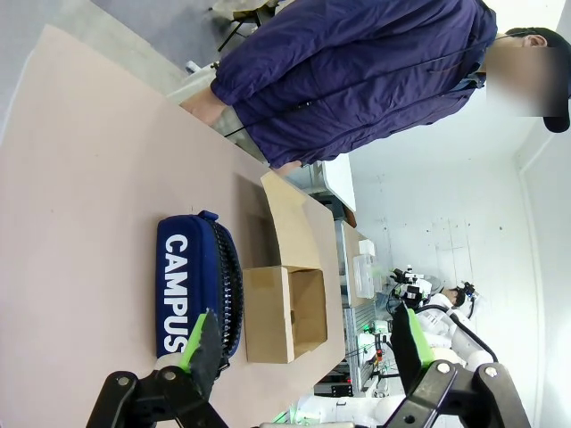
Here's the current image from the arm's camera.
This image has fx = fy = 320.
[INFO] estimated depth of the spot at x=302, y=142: 0.762 meters
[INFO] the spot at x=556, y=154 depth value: 2.315 meters
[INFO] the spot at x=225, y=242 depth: 0.425 meters
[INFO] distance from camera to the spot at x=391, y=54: 0.551 meters
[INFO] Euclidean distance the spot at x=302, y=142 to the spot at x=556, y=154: 3.059 meters
